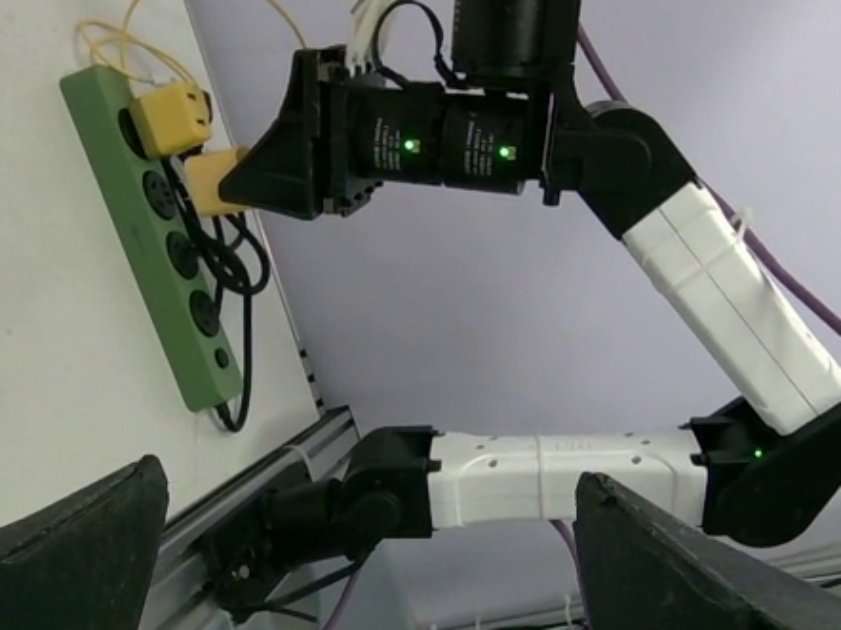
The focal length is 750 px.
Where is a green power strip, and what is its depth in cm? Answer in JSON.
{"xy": [141, 200], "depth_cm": 51.4}
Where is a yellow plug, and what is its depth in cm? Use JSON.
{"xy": [170, 115], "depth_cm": 51.0}
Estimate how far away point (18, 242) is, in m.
0.424
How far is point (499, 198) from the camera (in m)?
0.804
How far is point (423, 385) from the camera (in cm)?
86.5
